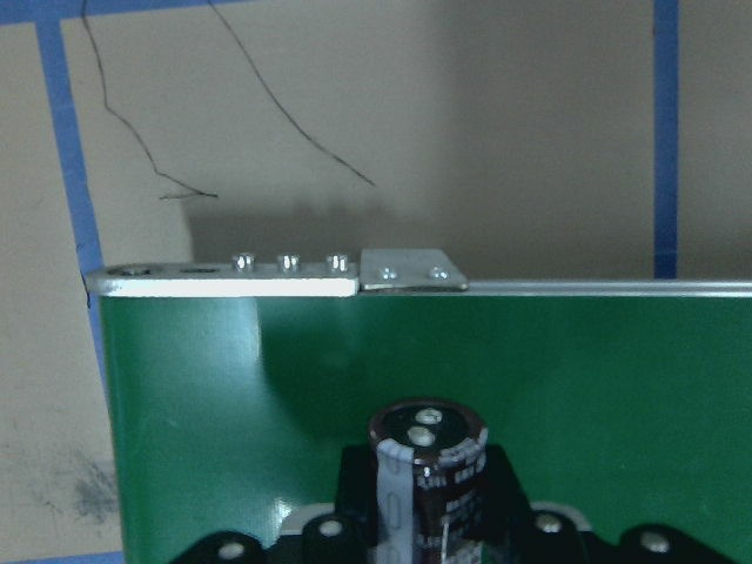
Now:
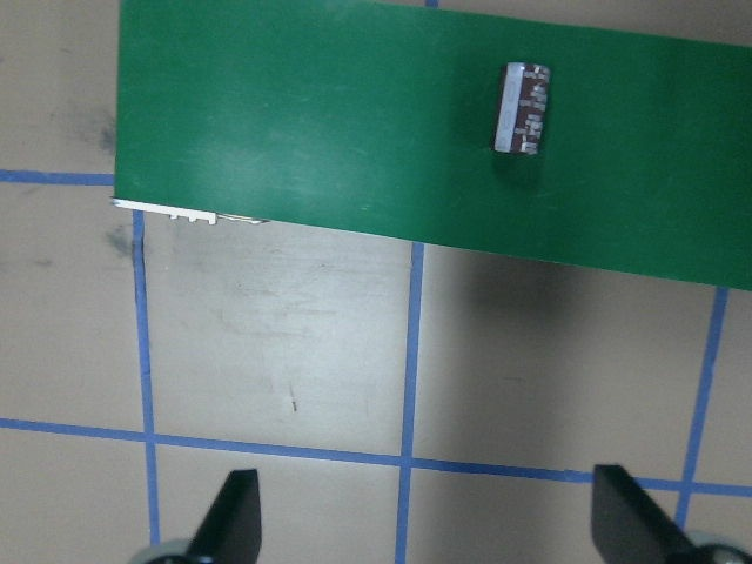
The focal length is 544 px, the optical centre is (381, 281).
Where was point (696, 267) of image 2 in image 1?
out of view
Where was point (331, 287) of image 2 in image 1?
out of view
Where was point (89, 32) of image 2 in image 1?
[26, 324]
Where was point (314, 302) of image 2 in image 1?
out of view
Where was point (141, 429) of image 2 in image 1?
out of view
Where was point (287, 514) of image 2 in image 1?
out of view
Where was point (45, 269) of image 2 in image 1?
out of view
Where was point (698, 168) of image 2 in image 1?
out of view
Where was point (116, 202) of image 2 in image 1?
out of view
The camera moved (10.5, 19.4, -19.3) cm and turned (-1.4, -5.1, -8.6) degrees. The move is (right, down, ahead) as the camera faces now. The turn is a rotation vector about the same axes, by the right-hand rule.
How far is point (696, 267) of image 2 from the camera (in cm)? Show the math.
Match in image 1: out of view, so can't triangulate
Depth: about 36.3 cm
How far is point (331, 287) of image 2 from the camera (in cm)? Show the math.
Match in image 1: out of view, so can't triangulate
Depth: about 46.5 cm
